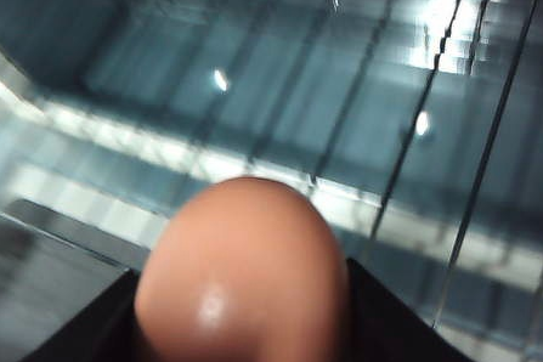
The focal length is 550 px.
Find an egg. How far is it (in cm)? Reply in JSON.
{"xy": [241, 301], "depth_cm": 9.2}
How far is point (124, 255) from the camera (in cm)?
25.9
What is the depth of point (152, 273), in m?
0.10
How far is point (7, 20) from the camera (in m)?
0.26
